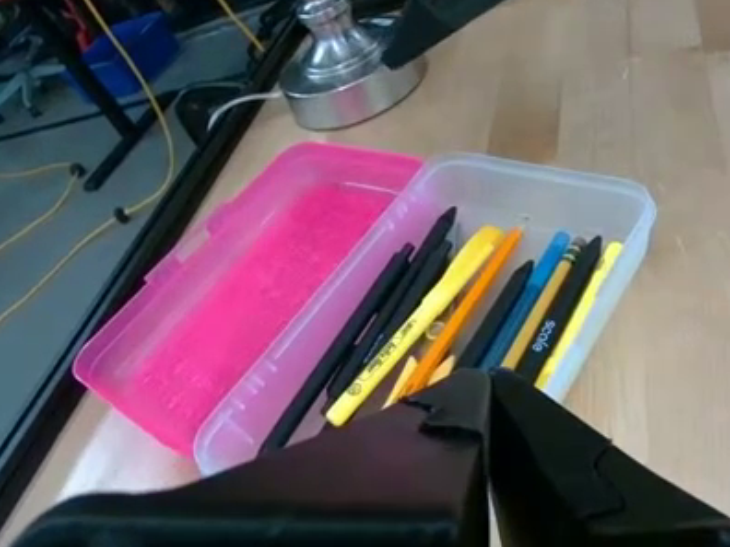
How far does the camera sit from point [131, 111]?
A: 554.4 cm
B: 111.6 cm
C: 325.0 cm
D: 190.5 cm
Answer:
C: 325.0 cm
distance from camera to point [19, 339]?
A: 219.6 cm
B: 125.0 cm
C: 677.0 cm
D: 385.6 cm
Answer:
A: 219.6 cm
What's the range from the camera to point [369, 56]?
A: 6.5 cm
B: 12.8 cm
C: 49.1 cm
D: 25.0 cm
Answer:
C: 49.1 cm
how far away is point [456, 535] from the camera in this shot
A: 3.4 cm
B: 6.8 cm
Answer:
A: 3.4 cm
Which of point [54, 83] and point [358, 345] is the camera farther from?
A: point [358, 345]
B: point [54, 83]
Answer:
B: point [54, 83]
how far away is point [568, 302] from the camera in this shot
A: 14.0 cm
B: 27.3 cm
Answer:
B: 27.3 cm
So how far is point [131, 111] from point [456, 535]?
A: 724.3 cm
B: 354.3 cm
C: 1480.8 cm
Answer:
B: 354.3 cm
